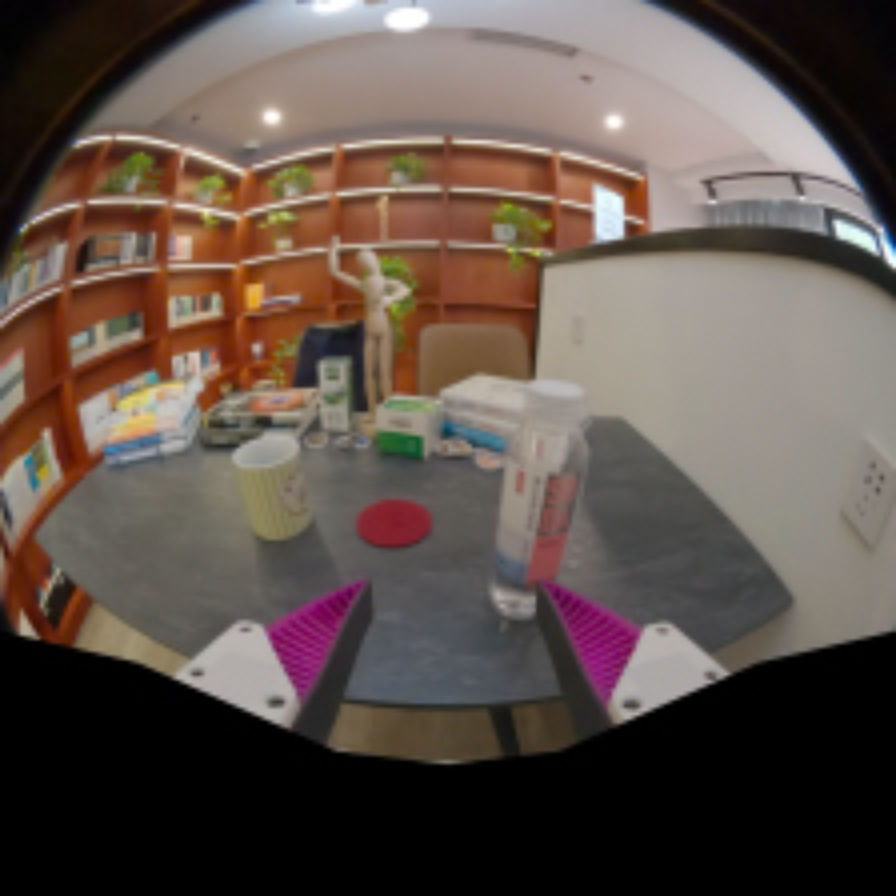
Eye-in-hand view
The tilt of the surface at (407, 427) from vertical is 2 deg.
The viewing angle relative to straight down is 64 deg.
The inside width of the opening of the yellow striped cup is 7.2 centimetres.
